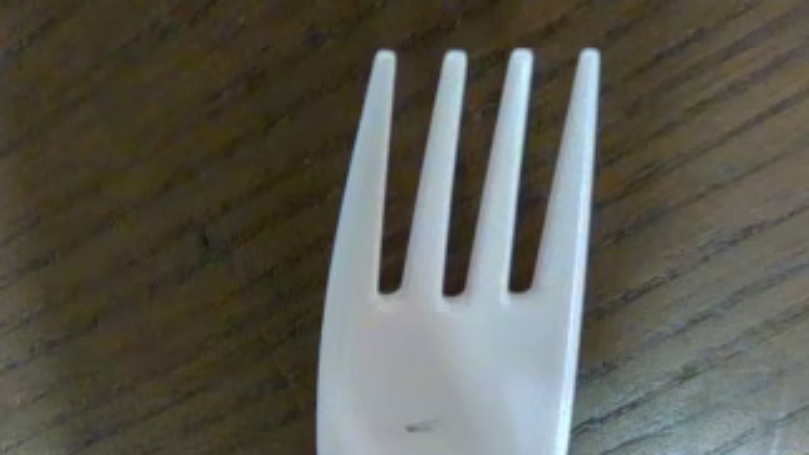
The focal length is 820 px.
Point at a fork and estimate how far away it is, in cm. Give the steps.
Pixel: (445, 365)
Edges: (318, 404), (568, 426)
Apparent span = √((568 − 318)² + (426 − 404)²) = 251 px
Real span ≈ 2.6 cm
Depth = focal length × real span ÷ apparent span = 820 × 2.6 ÷ 251 = 8.5 cm
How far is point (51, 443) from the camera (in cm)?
9.0
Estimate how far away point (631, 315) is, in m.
0.083
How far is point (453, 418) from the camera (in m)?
0.085
